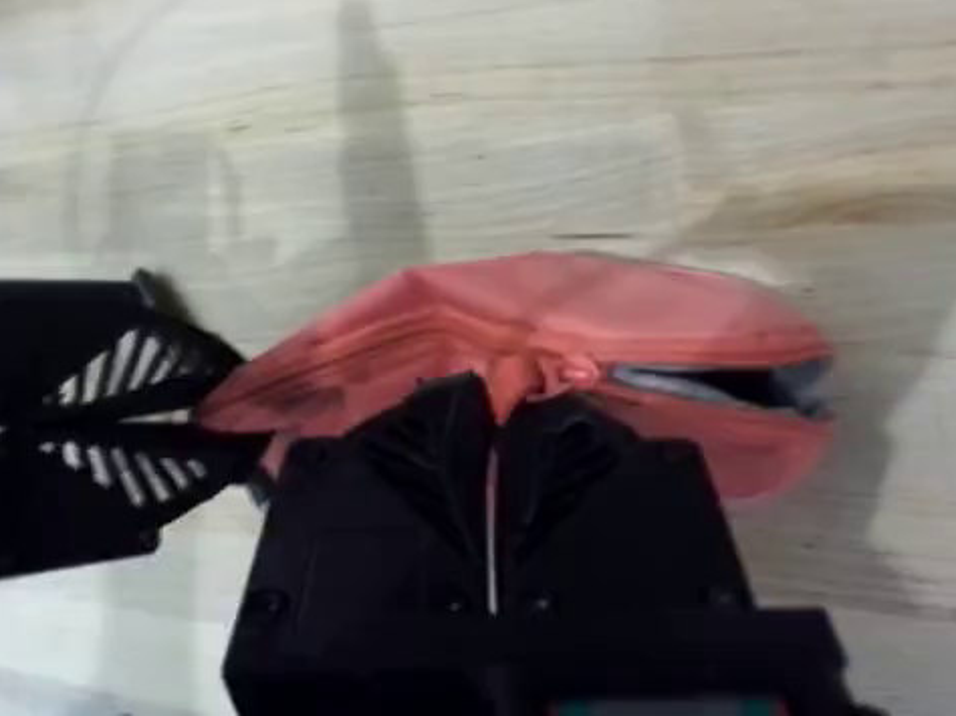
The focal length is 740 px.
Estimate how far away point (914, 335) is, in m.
0.25
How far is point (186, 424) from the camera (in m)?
0.25
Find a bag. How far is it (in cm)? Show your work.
Pixel: (741, 343)
Endpoints: (271, 351), (814, 387)
Size in the image = √((814 - 271)² + (387 - 351)²) = 544 px
Physical size ≈ 18.1 cm
Distance from the camera = focal length × physical size / size in the image = 740 × 18.1 / 544 = 24.6 cm
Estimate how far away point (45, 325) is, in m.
0.22
